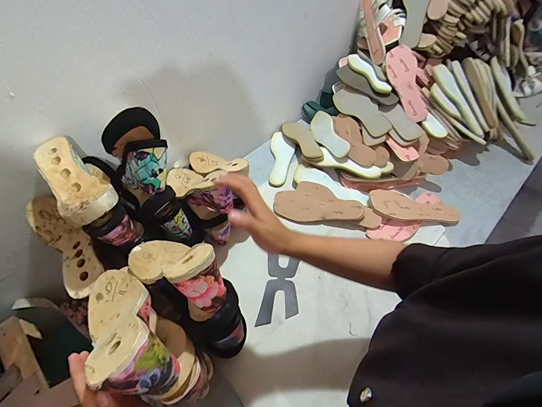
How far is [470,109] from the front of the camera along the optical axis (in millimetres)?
783

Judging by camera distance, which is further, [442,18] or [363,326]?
[442,18]

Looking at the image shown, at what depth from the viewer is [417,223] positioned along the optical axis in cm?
69.4

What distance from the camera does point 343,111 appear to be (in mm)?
860

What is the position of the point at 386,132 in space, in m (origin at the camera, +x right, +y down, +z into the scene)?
(0.324, -0.199, 0.764)

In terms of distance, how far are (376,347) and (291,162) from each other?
0.675m

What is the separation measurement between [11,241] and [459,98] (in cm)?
116.6

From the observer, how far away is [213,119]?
2.484 feet

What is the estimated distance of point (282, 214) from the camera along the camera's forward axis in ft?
2.503

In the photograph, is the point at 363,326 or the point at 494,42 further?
the point at 494,42

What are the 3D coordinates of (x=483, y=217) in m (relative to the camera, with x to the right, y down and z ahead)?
(0.548, 0.036, 0.699)

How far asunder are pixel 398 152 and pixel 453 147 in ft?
0.681

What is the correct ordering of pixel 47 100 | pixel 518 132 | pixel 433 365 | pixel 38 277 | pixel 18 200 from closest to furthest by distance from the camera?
pixel 433 365 → pixel 47 100 → pixel 18 200 → pixel 38 277 → pixel 518 132

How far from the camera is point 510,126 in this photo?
831 millimetres

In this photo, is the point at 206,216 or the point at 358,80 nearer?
the point at 206,216

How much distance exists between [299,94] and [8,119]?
31.31 inches

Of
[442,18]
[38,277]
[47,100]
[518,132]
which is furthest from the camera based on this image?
[518,132]

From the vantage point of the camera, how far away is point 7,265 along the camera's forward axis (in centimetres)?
59.8

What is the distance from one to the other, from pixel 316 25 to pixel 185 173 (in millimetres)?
626

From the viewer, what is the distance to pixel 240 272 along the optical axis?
654mm

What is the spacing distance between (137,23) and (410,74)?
0.710 metres

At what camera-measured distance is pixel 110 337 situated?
293 mm

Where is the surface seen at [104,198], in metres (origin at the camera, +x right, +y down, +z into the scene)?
(-0.242, -0.007, 0.401)
